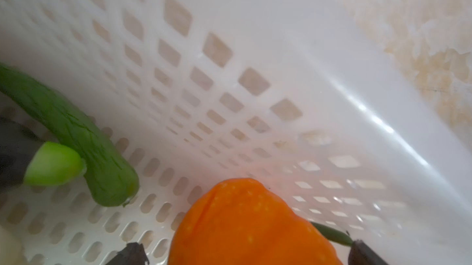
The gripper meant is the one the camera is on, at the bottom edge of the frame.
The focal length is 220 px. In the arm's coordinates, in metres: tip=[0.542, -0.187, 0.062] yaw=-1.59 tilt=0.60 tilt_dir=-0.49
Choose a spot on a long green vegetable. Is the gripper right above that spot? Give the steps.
Long green vegetable: at (62, 114)
Spot straight below the gripper: (242, 257)
Gap right in the picture ~ -0.075 m
Gap up in the picture ~ 0.059 m
Picture right, in the arm's axes = (cos(yaw), sin(yaw)) = (cos(-1.59), sin(-1.59)) = (-0.019, -1.000)
Picture up, in the arm's axes = (-sin(yaw), cos(yaw)) = (1.000, -0.019)
Move = gap right * picture right + gap up * picture up = -0.075 * (-0.019, -1.000) + 0.059 * (1.000, -0.019) = (0.060, 0.074) m
New position = tip + move = (0.542, -0.187) + (0.060, 0.074) = (0.602, -0.113) m
Distance to move = sqrt(0.060**2 + 0.074**2) = 0.095 m
Lined up (within 0.02 m)? 0.095 >= 0.02, so no
